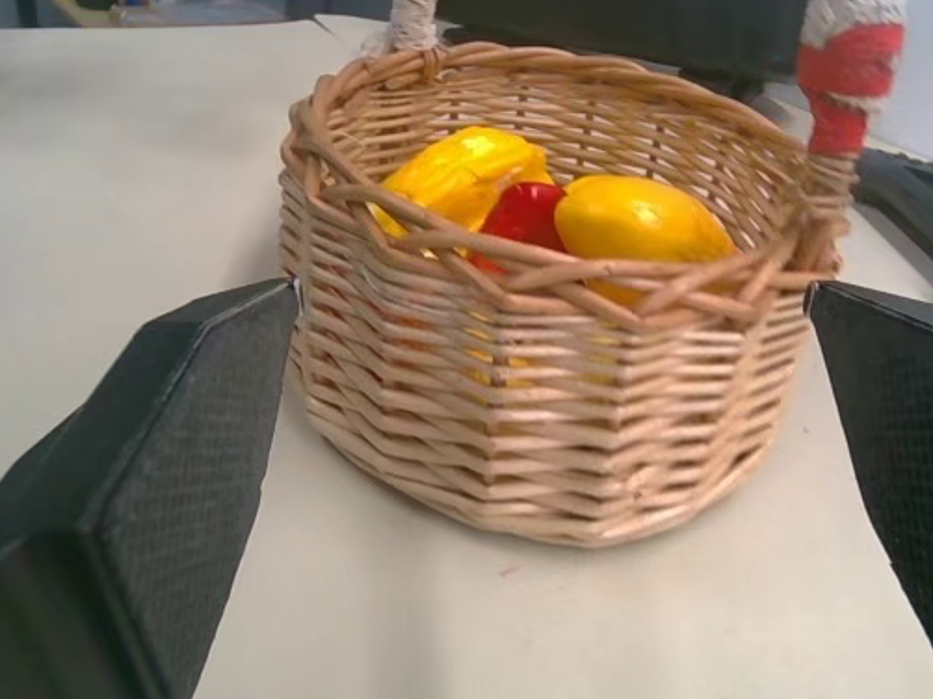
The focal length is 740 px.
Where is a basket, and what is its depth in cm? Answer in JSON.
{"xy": [551, 395], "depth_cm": 19.0}
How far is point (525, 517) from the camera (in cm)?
21.3
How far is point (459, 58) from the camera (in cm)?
32.4
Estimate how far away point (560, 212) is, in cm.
25.5
